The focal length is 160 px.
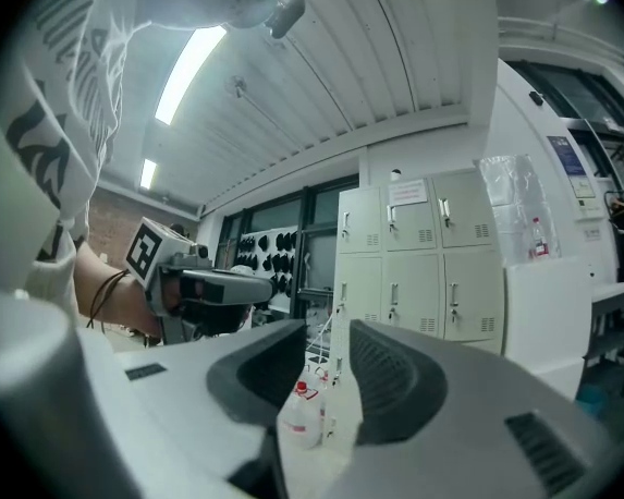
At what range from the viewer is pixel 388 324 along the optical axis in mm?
767

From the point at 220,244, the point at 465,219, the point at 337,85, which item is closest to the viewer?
the point at 465,219

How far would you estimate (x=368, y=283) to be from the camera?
87.3 centimetres

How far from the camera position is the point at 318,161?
1890 mm

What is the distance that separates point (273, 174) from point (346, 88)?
159.3 cm

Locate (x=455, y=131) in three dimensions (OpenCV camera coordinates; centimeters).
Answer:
(137.0, -112.0, 99.0)

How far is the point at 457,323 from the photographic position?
562 mm

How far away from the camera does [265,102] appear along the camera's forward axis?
128.7 cm

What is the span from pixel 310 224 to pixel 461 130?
203.9 centimetres

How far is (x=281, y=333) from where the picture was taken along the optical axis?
0.089 metres

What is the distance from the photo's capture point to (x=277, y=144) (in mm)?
1907

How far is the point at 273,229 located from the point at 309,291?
4.184 ft

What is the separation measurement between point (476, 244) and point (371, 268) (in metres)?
0.559

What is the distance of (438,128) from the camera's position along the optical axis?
3.609ft

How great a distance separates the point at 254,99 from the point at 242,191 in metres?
1.847

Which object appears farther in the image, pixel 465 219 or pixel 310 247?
pixel 310 247

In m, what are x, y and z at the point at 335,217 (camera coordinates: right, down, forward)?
(0.310, -0.417, 2.080)

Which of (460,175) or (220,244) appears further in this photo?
(220,244)

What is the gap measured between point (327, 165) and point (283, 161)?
2.587 feet

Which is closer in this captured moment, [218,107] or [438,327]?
[438,327]

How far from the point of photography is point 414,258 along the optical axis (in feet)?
2.455

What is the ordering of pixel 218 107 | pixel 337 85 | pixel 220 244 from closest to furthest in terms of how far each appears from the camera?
pixel 337 85
pixel 218 107
pixel 220 244

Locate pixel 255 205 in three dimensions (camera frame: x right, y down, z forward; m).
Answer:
(-1.154, -0.876, 3.173)
